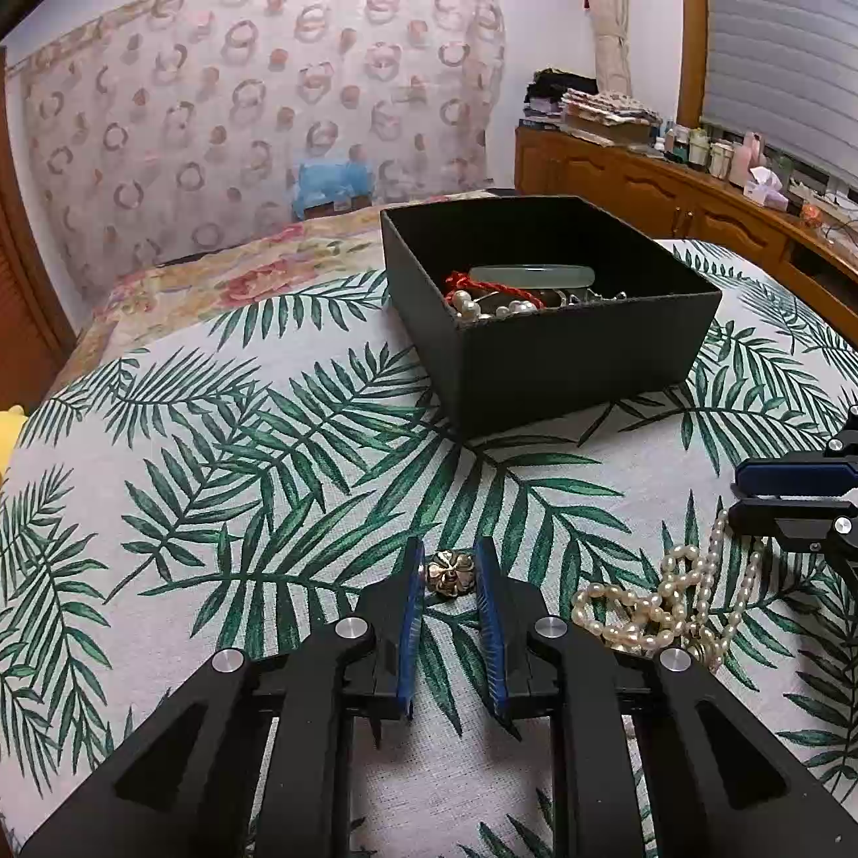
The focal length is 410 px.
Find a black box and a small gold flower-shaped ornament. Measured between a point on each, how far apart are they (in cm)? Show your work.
Black box: pixel (558, 357), depth ≈ 14.1 cm
Small gold flower-shaped ornament: pixel (450, 569), depth ≈ 12.6 cm
Difference in the image plane ≈ 8.2 cm
Depth difference = 14.1 - 12.6 = 1.5 cm
Distance = √(difference in the image plane² + depth difference²) = √(8.2² + 1.5²) = 8.3 cm
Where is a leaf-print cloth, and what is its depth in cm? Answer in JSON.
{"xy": [254, 462], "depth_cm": 15.7}
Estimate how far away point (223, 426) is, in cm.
17.1
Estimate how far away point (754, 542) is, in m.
0.129
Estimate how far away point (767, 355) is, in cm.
20.9
